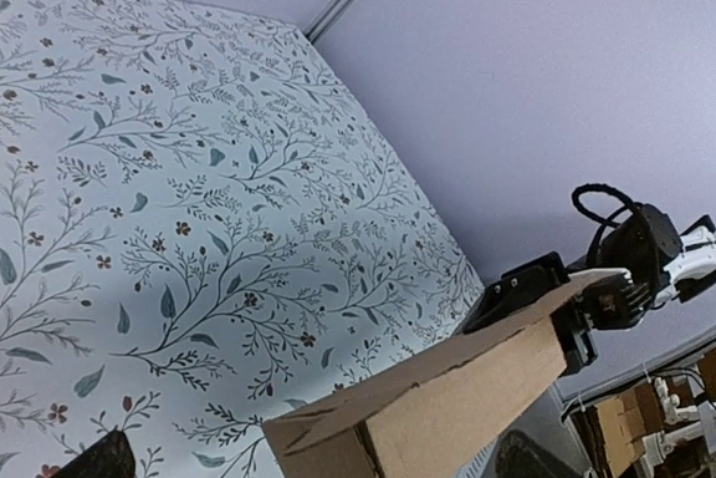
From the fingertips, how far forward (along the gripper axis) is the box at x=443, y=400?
2.8 inches
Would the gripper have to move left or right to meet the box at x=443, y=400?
Right
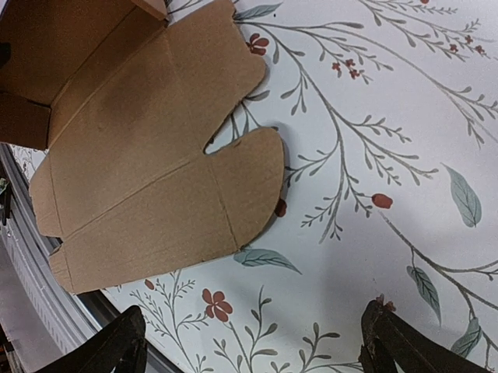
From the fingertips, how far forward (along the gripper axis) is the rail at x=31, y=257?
4.9 inches
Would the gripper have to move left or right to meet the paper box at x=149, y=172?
Left
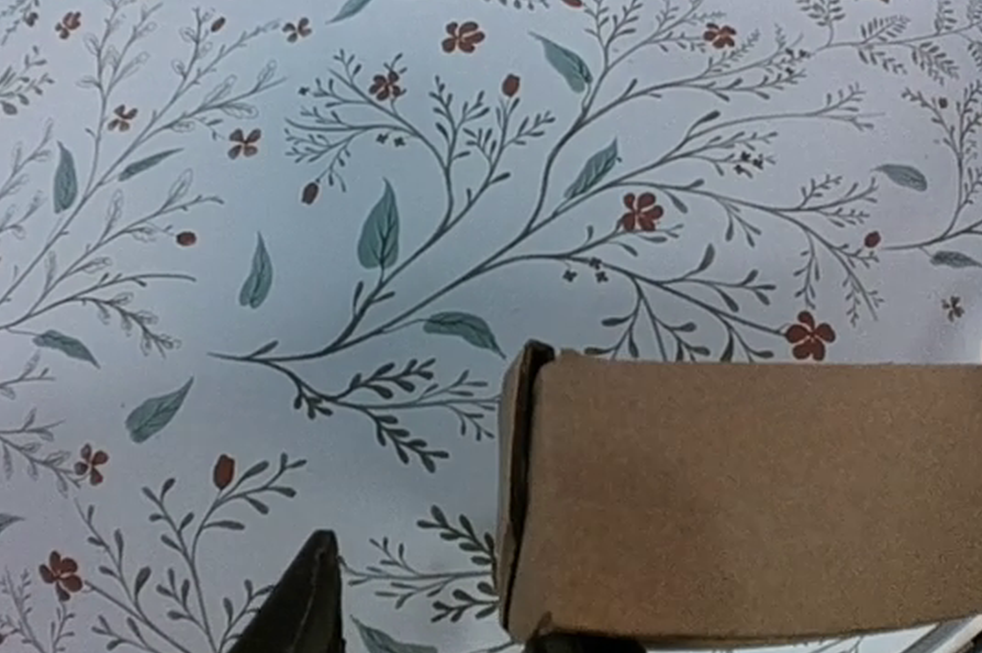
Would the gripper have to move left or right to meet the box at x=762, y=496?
Right
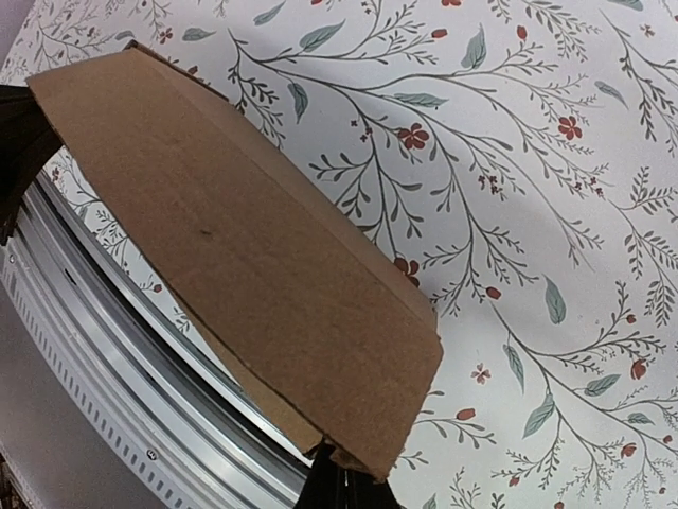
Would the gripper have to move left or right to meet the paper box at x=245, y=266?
Left
